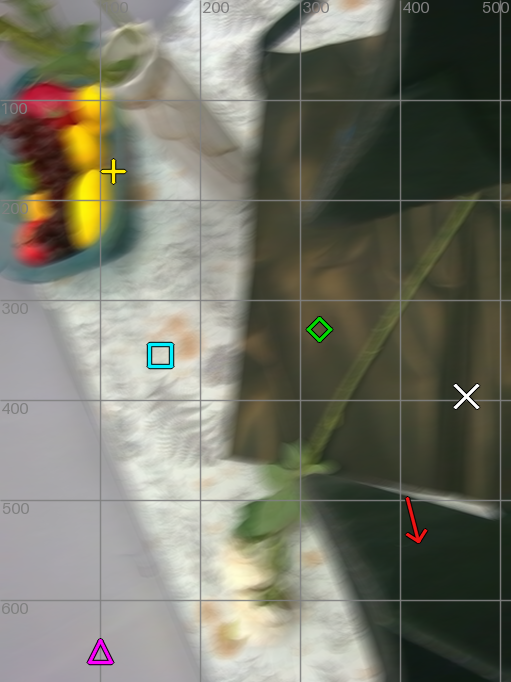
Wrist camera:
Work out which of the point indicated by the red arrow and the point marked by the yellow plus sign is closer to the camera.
point indicated by the red arrow
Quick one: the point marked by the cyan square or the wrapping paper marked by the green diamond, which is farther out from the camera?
point marked by the cyan square
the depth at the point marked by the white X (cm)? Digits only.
44.9
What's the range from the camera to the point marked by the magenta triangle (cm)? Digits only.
45.9
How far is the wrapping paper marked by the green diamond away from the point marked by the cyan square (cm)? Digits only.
24.3
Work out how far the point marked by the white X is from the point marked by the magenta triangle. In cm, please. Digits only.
49.2
